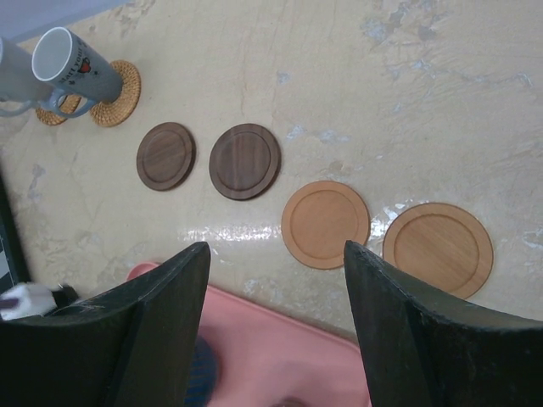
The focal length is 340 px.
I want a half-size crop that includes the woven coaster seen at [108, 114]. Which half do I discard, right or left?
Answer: right
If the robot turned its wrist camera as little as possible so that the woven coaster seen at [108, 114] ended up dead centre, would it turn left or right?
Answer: left
